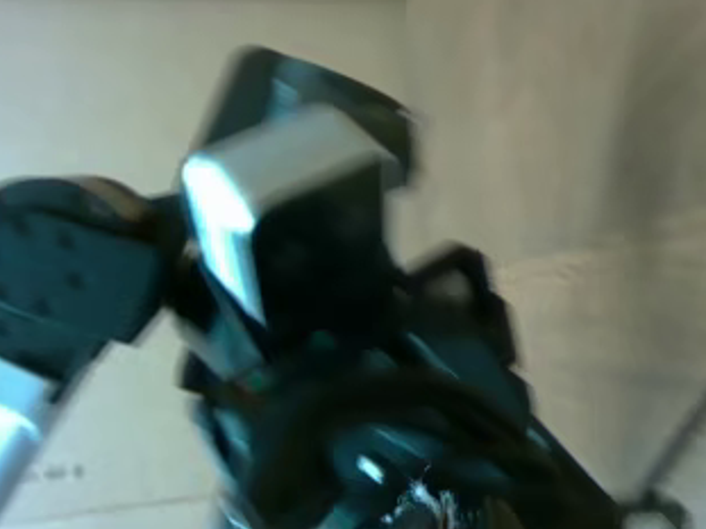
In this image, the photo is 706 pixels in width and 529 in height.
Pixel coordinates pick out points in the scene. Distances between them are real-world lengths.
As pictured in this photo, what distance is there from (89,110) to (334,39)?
1.047 feet

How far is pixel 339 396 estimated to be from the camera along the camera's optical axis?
18.3cm

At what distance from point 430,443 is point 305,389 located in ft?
0.123

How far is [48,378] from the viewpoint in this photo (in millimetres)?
272

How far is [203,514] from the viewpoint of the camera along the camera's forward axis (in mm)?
935

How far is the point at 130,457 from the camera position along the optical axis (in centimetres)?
93.5

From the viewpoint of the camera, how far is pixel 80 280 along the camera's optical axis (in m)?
0.264

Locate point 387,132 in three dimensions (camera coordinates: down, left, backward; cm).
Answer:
(-3.3, -0.9, -18.5)

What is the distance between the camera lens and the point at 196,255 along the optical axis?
0.986 feet

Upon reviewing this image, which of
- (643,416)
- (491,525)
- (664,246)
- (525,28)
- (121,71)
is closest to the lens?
(491,525)

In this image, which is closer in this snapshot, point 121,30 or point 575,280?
point 575,280

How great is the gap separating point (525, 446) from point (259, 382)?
74 millimetres

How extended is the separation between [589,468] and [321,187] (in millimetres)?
351

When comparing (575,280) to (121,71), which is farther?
(121,71)

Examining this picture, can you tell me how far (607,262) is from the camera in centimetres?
39.8

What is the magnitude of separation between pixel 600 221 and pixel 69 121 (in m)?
0.766

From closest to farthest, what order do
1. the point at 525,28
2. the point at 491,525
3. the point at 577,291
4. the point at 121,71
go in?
the point at 491,525 → the point at 577,291 → the point at 525,28 → the point at 121,71

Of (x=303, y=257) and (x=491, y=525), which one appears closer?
(x=491, y=525)

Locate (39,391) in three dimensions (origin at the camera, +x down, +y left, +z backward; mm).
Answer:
(44, 106, -274)

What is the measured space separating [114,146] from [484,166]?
53.0cm

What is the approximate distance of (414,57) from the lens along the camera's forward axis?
94.0cm

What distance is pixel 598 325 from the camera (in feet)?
1.368

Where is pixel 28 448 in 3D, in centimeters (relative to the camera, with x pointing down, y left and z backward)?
(6.5, 11.3, -28.1)
